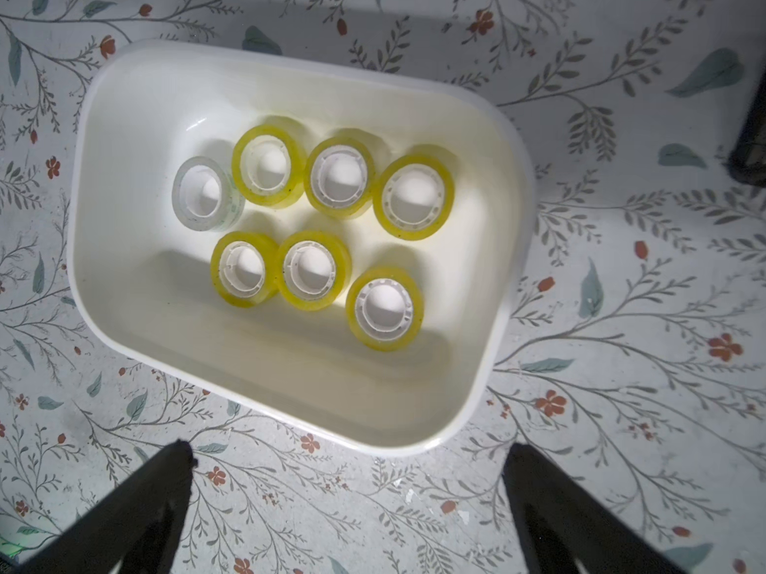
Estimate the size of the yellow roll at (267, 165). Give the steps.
Real size ≈ 4.9 cm
Endpoints: (232, 162), (304, 169)
Size in pixels = sqrt((304 - 232)^2 + (169 - 162)^2) = 72 px
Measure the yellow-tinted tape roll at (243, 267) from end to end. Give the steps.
Real size ≈ 4.8 cm
Endpoints: (241, 306), (246, 232)
Size in pixels = sqrt((246 - 241)^2 + (306 - 232)^2) = 74 px
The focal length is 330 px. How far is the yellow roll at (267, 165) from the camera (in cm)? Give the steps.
Depth = focal length * real size / size in pixels = 330 * 4.9 / 72 = 22.5 cm
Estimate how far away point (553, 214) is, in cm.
19.3
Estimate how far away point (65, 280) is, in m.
0.28
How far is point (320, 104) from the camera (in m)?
0.18
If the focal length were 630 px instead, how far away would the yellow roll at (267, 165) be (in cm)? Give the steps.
Depth = focal length * real size / size in pixels = 630 * 4.9 / 72 = 42.9 cm
